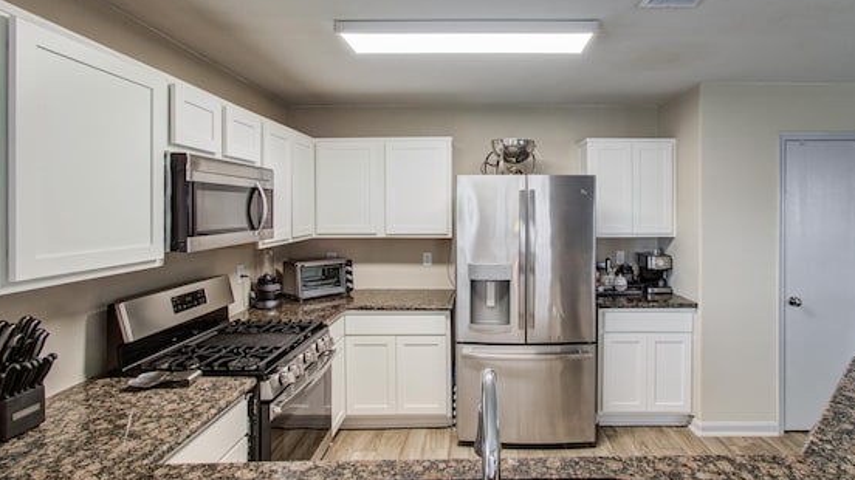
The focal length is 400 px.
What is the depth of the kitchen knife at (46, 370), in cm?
132.6
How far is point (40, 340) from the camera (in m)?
1.338
